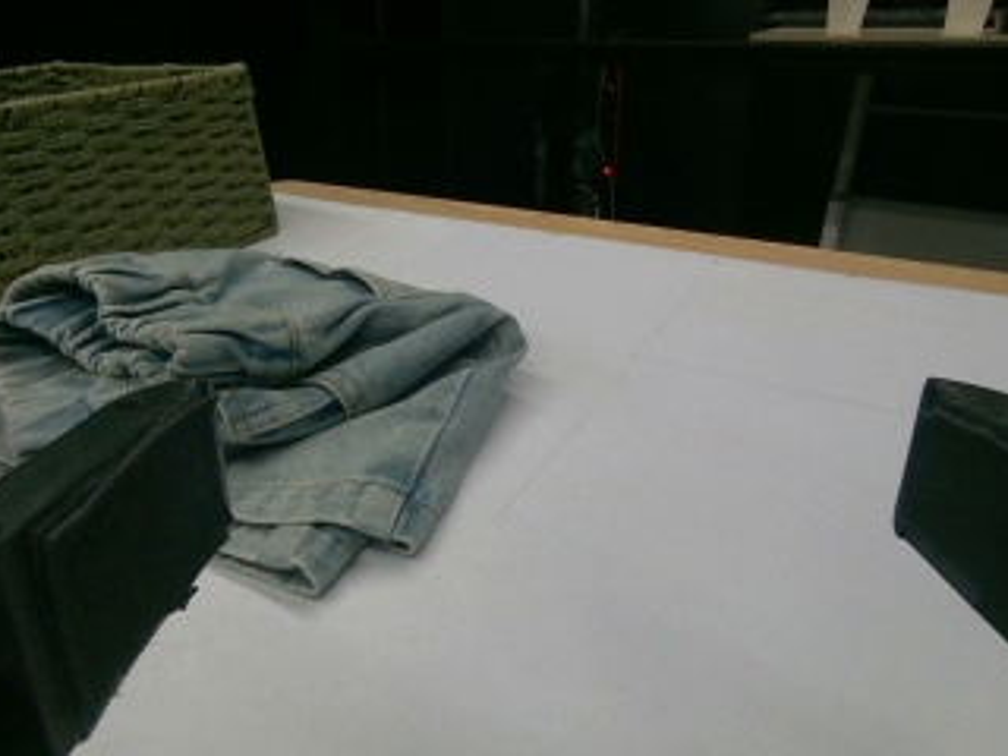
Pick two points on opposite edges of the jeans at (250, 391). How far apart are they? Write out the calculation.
True size ≈ 19.9 cm
Edges: (4, 295), (461, 475)
Size in pixels = √((461 - 4)² + (475 - 295)²) = 491 px
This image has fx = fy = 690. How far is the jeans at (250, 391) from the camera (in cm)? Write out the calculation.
Depth = focal length · true size / size in pixels = 690 · 19.9 / 491 = 28.0 cm
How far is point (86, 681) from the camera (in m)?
0.062
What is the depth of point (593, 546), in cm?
22.8
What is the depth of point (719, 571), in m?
0.216
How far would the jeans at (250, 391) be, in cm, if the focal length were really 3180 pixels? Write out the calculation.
Depth = focal length · true size / size in pixels = 3180 · 19.9 / 491 = 128.9 cm
